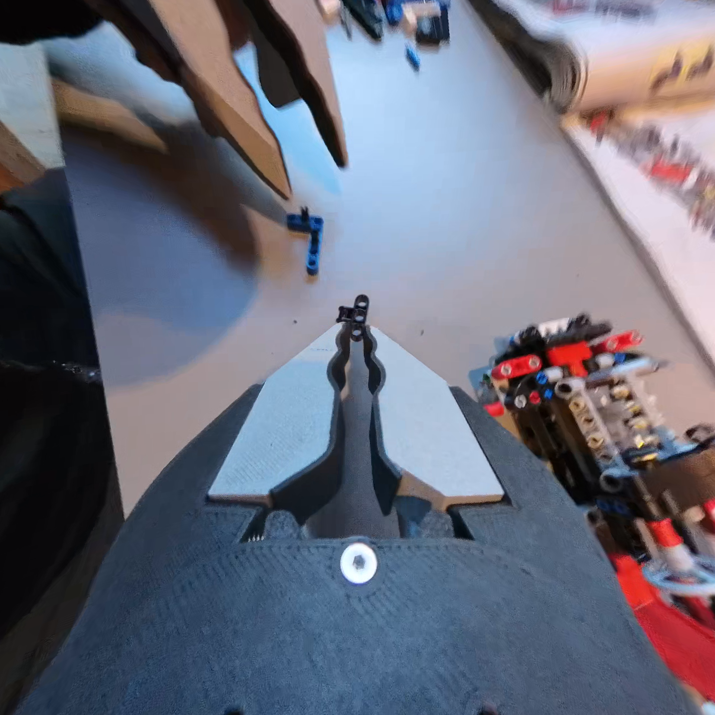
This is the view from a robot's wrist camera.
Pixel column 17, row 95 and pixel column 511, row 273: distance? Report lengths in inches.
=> Approximately 73.7 inches.
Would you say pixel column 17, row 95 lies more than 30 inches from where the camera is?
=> Yes.
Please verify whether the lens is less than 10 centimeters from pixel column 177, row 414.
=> No.
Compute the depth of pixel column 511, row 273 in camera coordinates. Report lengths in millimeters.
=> Approximately 203 millimeters.
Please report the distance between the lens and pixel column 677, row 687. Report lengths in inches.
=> Approximately 1.6 inches.
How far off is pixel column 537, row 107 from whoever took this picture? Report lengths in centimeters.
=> Approximately 26.7 centimeters.
